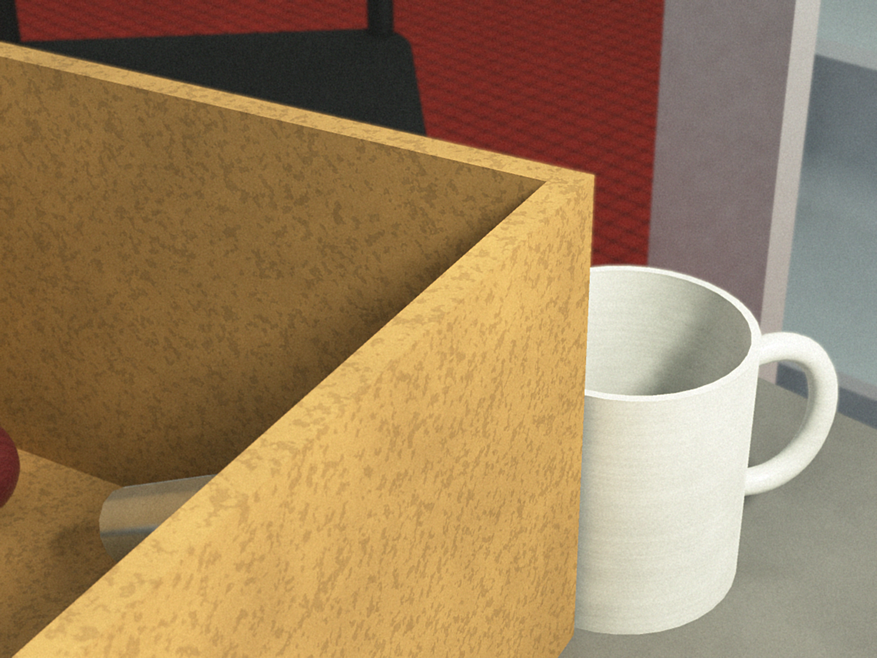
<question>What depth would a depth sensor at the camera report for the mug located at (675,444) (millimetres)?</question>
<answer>498 mm.</answer>
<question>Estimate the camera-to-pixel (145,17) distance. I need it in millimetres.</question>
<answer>3013 mm.</answer>
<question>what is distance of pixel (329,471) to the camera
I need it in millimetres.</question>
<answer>351 mm.</answer>
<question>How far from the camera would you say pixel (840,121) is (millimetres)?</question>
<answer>1573 mm.</answer>
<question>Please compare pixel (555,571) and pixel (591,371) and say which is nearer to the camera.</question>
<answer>Pixel (555,571).</answer>
